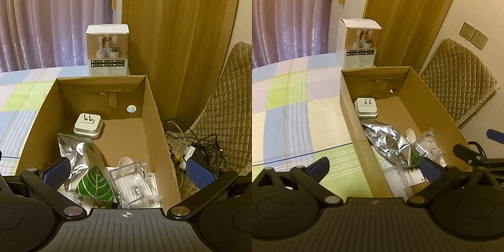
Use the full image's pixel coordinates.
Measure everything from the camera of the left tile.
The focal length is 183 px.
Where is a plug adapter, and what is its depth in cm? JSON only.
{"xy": [89, 125], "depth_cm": 42.9}
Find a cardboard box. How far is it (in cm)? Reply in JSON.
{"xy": [100, 90], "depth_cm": 42.6}
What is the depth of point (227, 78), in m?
0.68
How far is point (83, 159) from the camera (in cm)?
28.6
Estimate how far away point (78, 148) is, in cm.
31.4
